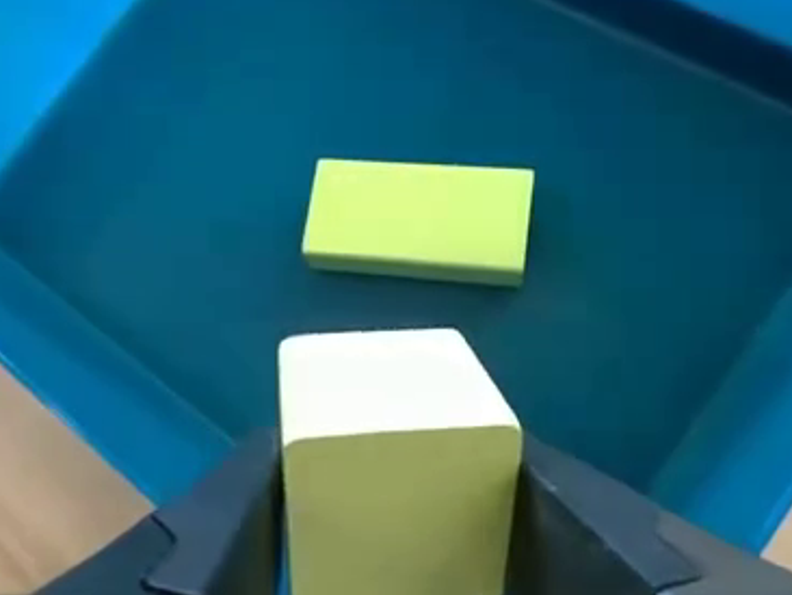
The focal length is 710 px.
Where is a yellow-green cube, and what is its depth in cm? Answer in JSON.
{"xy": [394, 472], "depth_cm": 8.9}
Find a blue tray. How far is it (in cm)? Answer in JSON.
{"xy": [159, 223], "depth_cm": 23.0}
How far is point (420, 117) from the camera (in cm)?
21.7
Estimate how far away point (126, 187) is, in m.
0.24
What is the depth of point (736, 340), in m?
0.18
